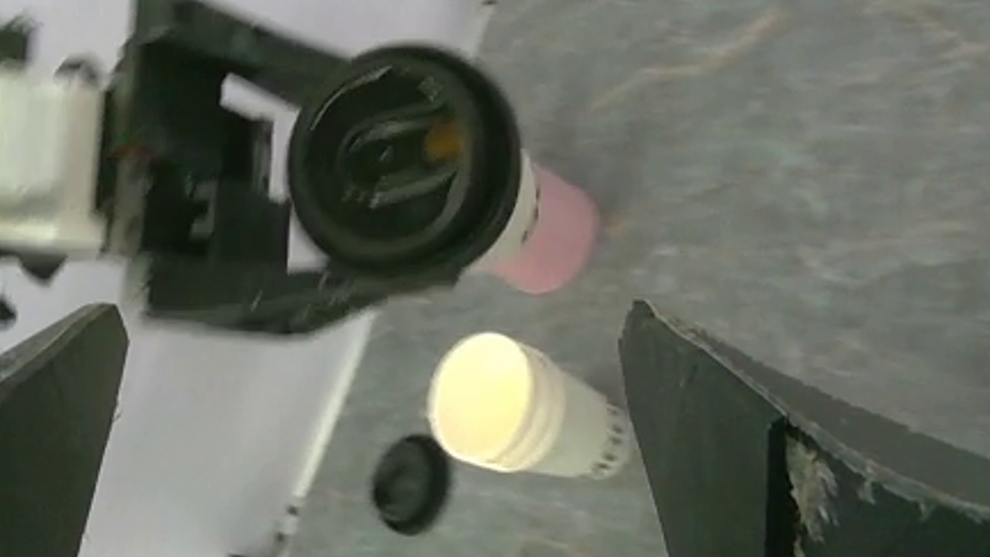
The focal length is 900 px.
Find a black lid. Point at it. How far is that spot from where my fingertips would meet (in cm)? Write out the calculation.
Where the fingertips would meet: pixel (372, 320), depth ≈ 14.9 cm
Black lid: pixel (411, 480), depth ≈ 80.2 cm
Forward = object depth − fingertip depth = 80.2 − 14.9 = 65.3 cm
Right of the fingertips ≈ 2.7 cm
Down from the fingertips ≈ 23.5 cm
Total distance = √(forward² + right² + down²) = √(65.3² + 2.7² + 23.5²) = 69.5 cm
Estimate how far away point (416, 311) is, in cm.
90.5
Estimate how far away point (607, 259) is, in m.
0.758
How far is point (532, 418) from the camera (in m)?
0.584
